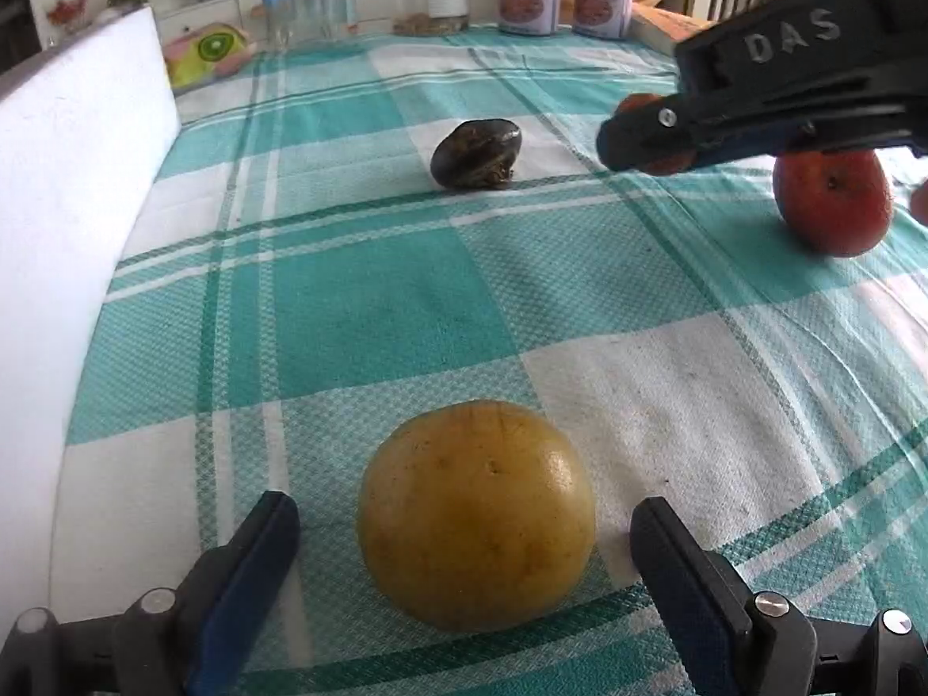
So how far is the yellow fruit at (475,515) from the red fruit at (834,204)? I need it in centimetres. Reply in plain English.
The real-world distance between the yellow fruit at (475,515) and the red fruit at (834,204) is approximately 21.0 centimetres.
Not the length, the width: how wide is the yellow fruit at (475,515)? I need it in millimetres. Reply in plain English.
Width-wise, the yellow fruit at (475,515) comes in at 44 millimetres.
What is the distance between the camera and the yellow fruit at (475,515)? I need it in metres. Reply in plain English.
The yellow fruit at (475,515) lies at roughly 0.076 metres from the camera.
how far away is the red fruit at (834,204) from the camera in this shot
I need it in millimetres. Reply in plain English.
The range from the camera to the red fruit at (834,204) is 163 millimetres.
